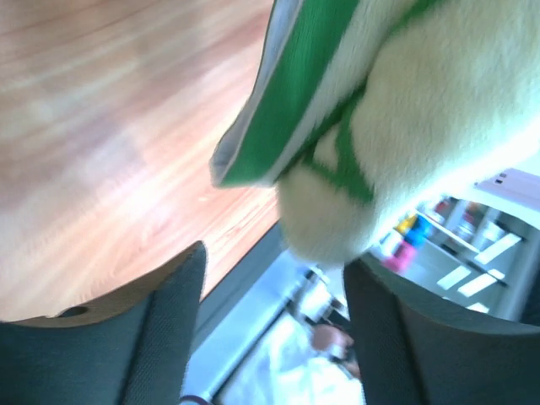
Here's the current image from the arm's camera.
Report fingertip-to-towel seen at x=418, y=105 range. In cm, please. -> 9.1cm
